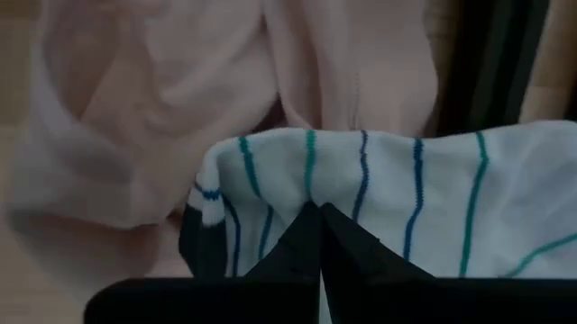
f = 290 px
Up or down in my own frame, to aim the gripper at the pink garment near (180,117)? up
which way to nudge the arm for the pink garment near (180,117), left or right left
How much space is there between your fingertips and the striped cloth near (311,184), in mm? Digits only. 12
